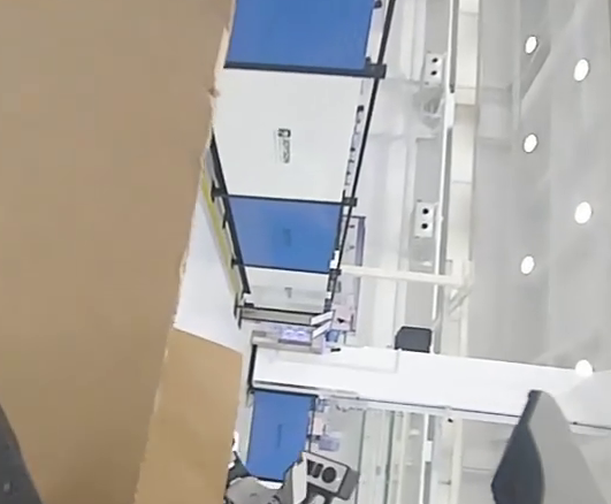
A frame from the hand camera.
The nearer to the camera, of pixel <397, 126> and pixel <82, 441>, is pixel <82, 441>.
Out of pixel <119, 291> and pixel <453, 308>, closest to the camera is pixel <119, 291>.
A straight line from pixel <422, 284> to pixel <441, 463> would be 8 ft long.
Pixel <119, 291> and pixel <395, 139> sit about 24 ft from each other.
